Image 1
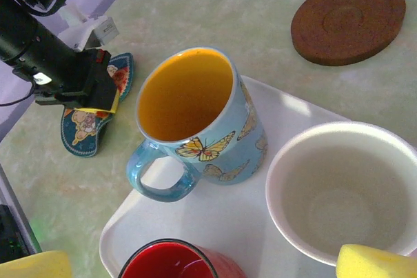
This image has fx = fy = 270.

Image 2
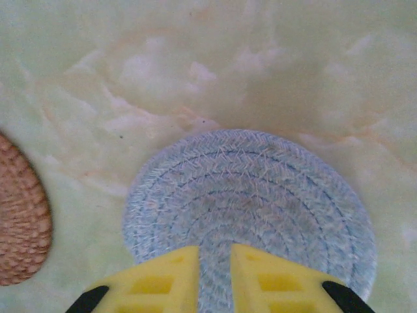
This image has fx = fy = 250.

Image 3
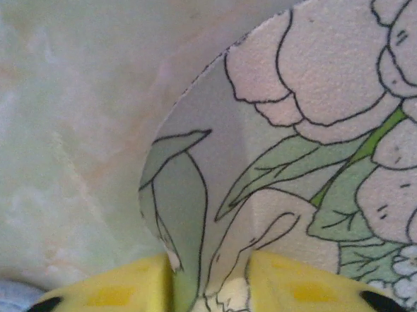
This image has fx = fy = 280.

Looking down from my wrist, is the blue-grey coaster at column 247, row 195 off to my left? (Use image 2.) No.
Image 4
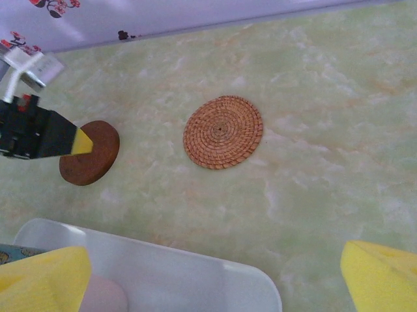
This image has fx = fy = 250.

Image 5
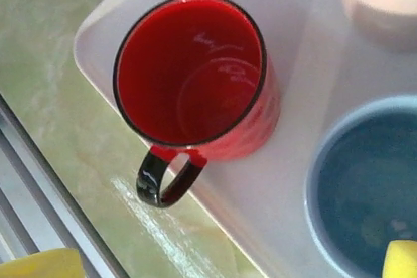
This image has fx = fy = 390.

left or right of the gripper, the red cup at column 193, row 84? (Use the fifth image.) Left.
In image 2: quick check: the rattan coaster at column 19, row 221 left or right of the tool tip Left.
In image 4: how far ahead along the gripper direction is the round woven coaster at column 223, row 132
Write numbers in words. Twenty-four centimetres.
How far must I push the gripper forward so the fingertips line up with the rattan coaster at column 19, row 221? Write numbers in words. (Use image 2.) Four centimetres.
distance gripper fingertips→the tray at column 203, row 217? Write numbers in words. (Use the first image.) Nineteen centimetres.
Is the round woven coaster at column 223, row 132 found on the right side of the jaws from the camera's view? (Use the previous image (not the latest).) Yes.
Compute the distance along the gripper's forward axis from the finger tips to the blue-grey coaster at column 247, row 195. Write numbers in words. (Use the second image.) Two centimetres.
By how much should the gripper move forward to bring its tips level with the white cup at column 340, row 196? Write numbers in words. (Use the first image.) Twelve centimetres.
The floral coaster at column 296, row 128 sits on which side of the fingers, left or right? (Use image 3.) Right.
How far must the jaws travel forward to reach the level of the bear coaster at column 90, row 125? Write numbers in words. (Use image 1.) Thirty-three centimetres.
